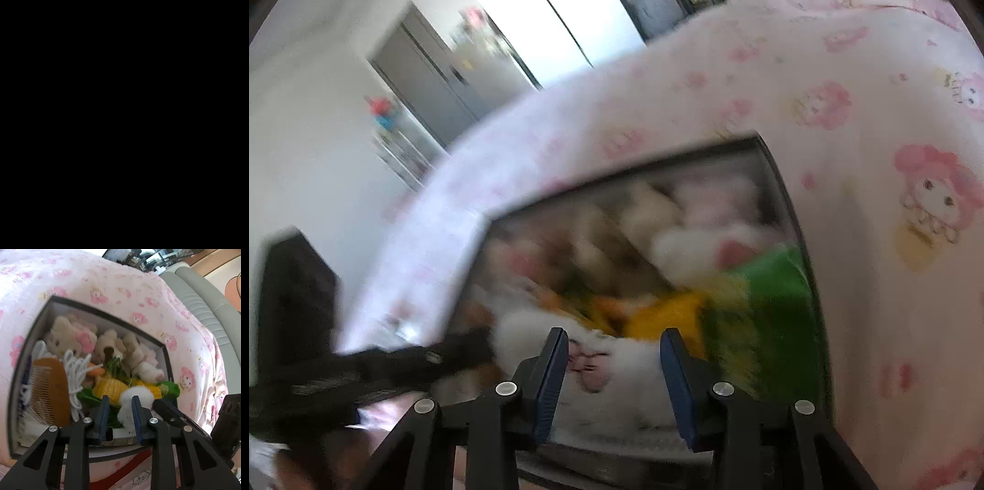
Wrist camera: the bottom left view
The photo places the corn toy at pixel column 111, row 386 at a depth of 0.162 meters.
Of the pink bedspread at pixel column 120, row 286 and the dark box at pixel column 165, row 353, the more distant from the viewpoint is the pink bedspread.
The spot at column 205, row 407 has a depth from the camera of 0.355 meters.
